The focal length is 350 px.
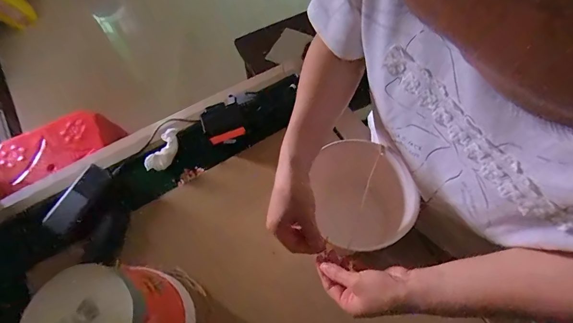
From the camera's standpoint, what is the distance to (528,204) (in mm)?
307

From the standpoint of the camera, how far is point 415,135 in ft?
1.297

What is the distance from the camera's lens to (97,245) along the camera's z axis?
0.602m

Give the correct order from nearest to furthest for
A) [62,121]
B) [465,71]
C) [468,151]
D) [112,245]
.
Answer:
[465,71] < [468,151] < [112,245] < [62,121]

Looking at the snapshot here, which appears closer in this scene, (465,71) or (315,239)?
(465,71)

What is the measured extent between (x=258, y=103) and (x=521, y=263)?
488 mm

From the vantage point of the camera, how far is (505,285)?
1.201 feet

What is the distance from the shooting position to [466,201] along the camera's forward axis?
39.0 centimetres

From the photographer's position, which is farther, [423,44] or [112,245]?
[112,245]

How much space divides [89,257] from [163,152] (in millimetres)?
221

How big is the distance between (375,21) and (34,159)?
2.989ft

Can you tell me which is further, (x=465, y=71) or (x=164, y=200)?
(x=164, y=200)

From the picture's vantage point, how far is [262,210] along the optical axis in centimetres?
67.6

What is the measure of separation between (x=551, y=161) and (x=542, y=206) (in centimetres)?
4.7

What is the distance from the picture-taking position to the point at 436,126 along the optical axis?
1.169 feet

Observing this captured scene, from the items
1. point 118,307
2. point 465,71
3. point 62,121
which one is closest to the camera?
point 465,71

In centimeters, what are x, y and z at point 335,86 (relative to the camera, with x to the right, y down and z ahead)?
(6.4, -9.8, 45.3)

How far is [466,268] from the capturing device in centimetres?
38.9

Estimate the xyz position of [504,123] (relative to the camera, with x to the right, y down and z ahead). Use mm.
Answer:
(183, -32, 292)

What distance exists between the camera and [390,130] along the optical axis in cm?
43.8

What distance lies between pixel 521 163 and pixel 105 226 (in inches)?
24.45

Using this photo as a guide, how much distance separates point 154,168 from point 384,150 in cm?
41.9

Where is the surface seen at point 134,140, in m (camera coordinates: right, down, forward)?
(-0.305, -0.043, 0.697)
